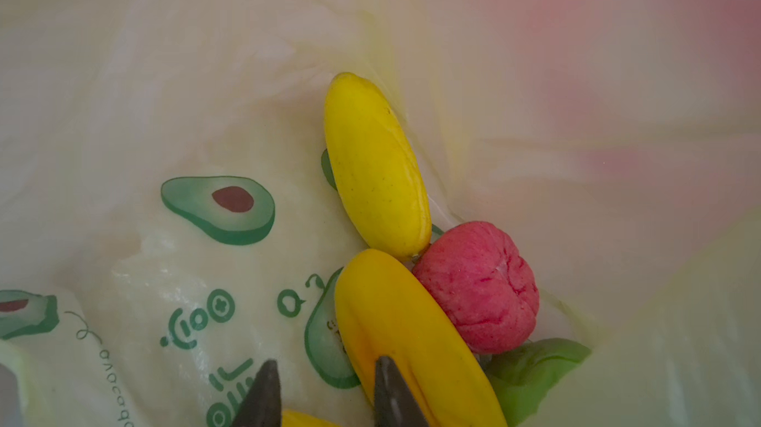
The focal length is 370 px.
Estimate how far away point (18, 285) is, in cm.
16.8
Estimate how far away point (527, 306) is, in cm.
20.1
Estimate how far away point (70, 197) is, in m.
0.194
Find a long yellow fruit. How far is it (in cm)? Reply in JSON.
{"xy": [370, 150], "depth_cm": 22.7}
